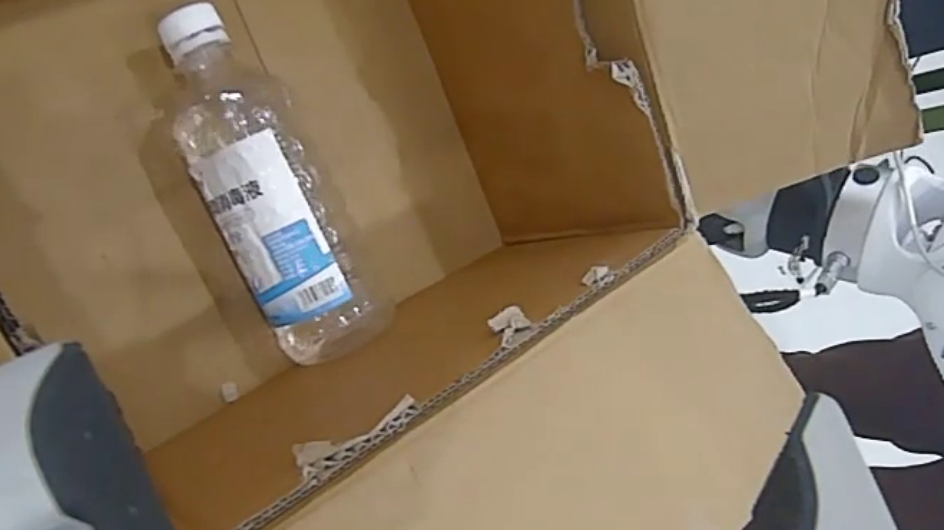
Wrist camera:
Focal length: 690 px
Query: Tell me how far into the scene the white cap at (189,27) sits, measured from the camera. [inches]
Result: About 12.7in from the camera.
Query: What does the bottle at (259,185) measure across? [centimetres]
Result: It measures about 5.7cm.
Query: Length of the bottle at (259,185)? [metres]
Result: Probably 0.184m.
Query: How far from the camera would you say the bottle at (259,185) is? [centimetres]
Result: Depth: 32.8cm.
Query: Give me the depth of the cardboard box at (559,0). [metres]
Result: The depth is 0.340m.
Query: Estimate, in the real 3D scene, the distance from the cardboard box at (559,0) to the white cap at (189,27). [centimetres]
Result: 18.1cm
